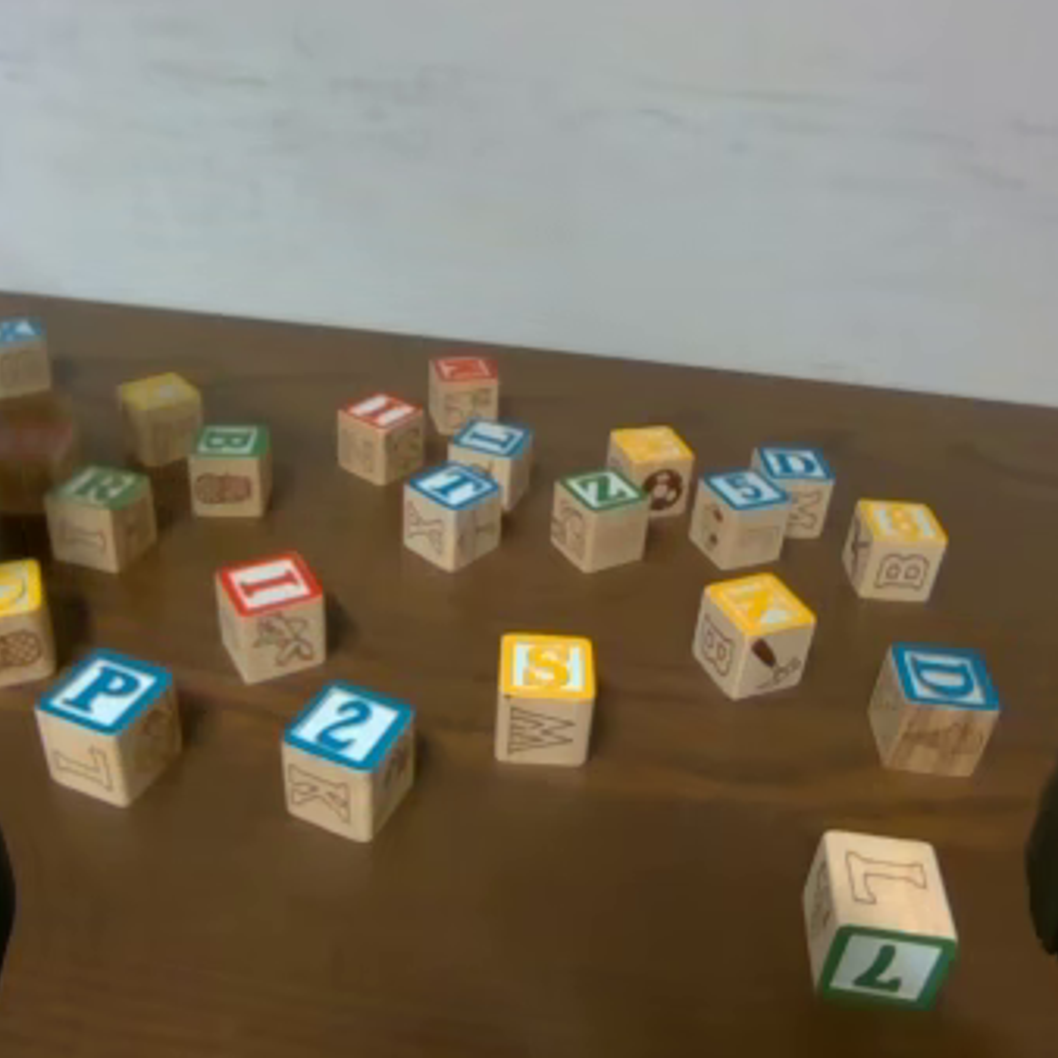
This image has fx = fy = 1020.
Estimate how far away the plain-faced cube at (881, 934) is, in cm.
25.8
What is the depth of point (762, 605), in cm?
36.1
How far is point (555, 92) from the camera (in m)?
0.549
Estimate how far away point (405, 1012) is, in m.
0.257
